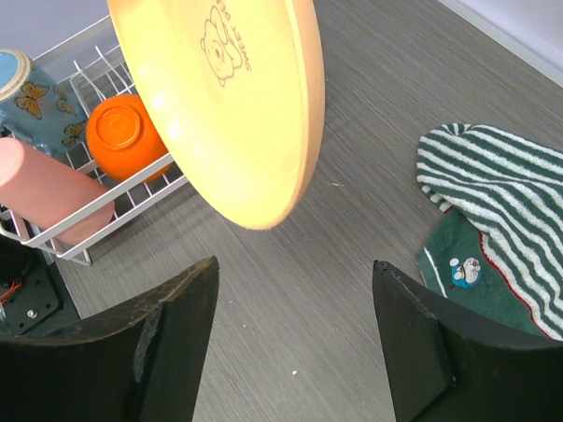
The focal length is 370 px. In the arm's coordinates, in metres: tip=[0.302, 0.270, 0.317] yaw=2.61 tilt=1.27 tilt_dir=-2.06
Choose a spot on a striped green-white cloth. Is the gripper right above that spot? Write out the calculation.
Striped green-white cloth: at (527, 195)
Going straight down, the gripper lands at: (330, 338)
Gap right in the picture ≈ 0.210 m
Gap up in the picture ≈ 0.132 m
Picture right, in the arm's axes = (cos(yaw), sin(yaw)) = (cos(2.61), sin(2.61)) = (-0.862, 0.507)
Picture up, in the arm's axes = (-sin(yaw), cos(yaw)) = (-0.507, -0.862)
Move = gap right * picture right + gap up * picture up = 0.210 * (-0.862, 0.507) + 0.132 * (-0.507, -0.862) = (-0.248, -0.007) m
New position = tip + move = (0.302, 0.270) + (-0.248, -0.007) = (0.054, 0.263) m
Length of the move = sqrt((-0.248)^2 + (-0.007)^2) = 0.248 m
Lined up (within 0.02 m)? 0.248 >= 0.02, so no
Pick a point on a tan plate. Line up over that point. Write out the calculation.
Tan plate: at (227, 72)
Going straight down, the gripper lands at: (330, 338)
Gap right in the picture ≈ -0.041 m
Gap up in the picture ≈ 0.116 m
Picture right, in the arm's axes = (cos(yaw), sin(yaw)) = (cos(2.61), sin(2.61)) = (-0.862, 0.507)
Picture up, in the arm's axes = (-sin(yaw), cos(yaw)) = (-0.507, -0.862)
Move = gap right * picture right + gap up * picture up = -0.041 * (-0.862, 0.507) + 0.116 * (-0.507, -0.862) = (-0.023, -0.121) m
New position = tip + move = (0.302, 0.270) + (-0.023, -0.121) = (0.279, 0.149) m
Length of the move = sqrt((-0.023)^2 + (-0.121)^2) = 0.123 m
Lined up already (within 0.02 m)? 0.123 >= 0.02, so no
